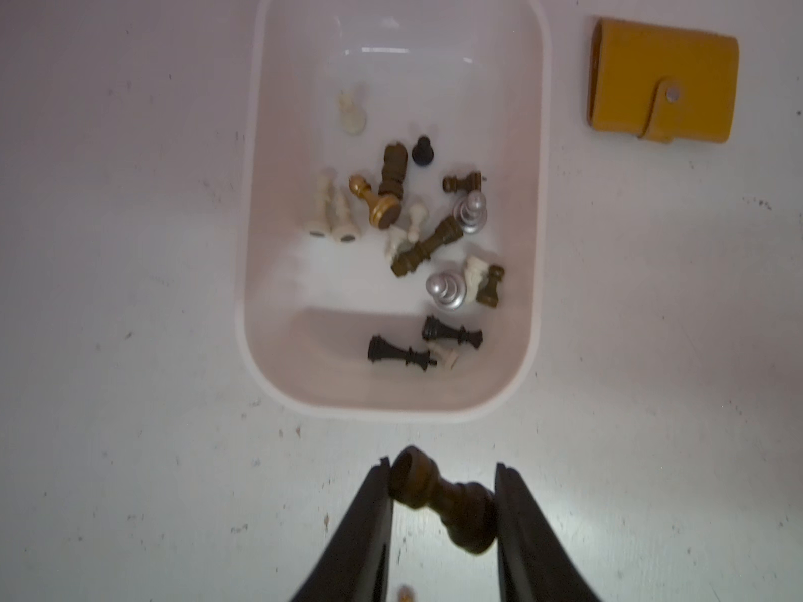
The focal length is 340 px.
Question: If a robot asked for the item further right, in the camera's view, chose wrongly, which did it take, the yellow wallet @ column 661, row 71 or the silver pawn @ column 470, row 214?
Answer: the silver pawn

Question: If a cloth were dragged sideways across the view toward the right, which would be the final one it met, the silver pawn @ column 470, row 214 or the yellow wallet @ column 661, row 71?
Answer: the yellow wallet

